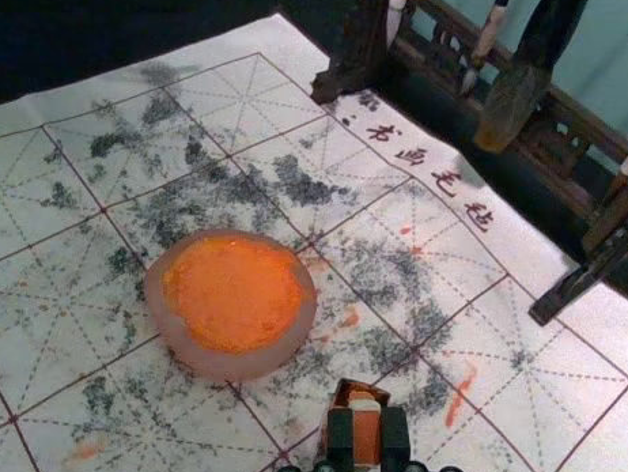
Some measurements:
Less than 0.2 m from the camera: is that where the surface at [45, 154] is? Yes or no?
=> No
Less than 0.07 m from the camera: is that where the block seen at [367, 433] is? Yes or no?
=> No
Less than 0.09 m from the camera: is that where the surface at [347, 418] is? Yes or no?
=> No
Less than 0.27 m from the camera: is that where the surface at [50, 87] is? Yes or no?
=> No
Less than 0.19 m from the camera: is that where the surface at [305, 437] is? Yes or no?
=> No
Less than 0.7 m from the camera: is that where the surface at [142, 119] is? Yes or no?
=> Yes
